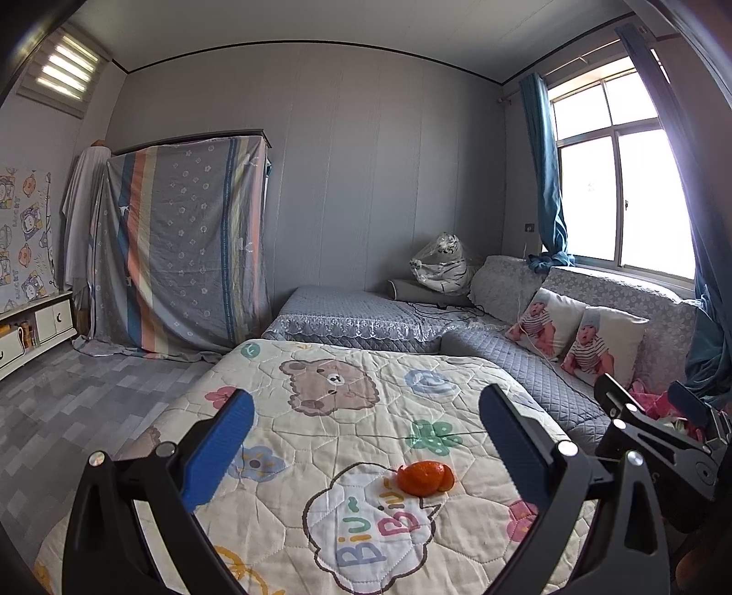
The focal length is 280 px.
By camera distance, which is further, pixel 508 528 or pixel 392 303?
pixel 392 303

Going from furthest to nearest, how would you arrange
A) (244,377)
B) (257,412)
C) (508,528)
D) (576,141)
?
(576,141)
(244,377)
(257,412)
(508,528)

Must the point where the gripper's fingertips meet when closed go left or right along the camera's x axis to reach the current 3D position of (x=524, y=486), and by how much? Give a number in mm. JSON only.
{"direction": "right", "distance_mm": 51}

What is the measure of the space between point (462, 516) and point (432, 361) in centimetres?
48.2

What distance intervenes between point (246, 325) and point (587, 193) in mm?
2811

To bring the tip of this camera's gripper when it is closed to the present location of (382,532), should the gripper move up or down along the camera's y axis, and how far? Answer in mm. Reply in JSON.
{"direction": "down", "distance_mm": 204}

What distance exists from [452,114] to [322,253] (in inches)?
75.96

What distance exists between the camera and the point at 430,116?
7.182 feet

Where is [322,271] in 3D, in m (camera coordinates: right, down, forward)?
(-0.380, -0.347, 2.411)

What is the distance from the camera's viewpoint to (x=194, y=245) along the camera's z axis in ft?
5.508

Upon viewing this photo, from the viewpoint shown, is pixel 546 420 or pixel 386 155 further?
pixel 386 155

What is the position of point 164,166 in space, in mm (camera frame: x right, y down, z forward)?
(-1496, -1080, 1483)

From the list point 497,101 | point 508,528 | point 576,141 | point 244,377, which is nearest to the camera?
point 508,528

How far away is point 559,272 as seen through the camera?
1503 mm

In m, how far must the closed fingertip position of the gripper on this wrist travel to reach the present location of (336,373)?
0.496

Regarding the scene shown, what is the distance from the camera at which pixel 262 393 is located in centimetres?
49.5

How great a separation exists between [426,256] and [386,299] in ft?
1.565

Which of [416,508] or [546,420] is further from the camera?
[546,420]

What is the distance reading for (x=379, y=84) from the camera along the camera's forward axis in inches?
80.41

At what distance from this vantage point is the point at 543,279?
1622 mm

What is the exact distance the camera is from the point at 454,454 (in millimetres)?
377

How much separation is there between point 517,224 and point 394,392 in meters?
2.457

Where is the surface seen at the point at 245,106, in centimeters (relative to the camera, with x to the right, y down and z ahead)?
(-111.3, -188.8, 190.8)

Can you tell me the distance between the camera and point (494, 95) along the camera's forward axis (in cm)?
218.5

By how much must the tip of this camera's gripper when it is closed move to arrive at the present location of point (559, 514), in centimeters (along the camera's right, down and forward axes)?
(4.5, 1.3, -9.0)

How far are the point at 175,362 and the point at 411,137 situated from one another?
2735mm

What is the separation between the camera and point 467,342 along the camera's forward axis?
1.341 metres
